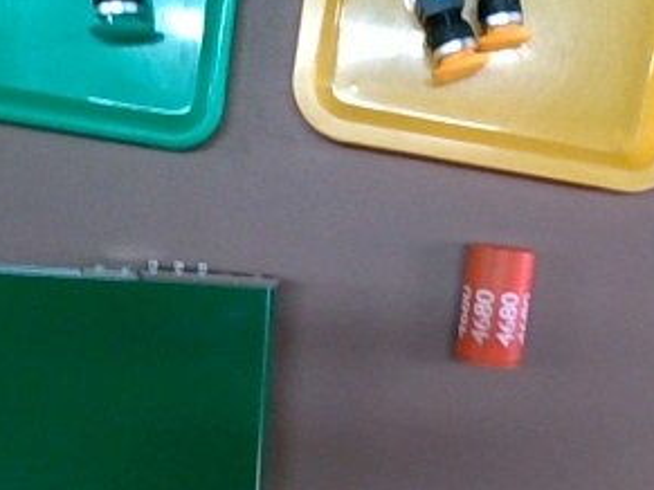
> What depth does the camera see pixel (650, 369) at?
0.611 meters
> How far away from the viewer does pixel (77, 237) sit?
0.605 meters
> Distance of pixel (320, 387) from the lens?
0.615 meters
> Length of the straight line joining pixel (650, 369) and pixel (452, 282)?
0.162 meters
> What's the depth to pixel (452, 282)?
0.607 meters
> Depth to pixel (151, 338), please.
0.540 meters
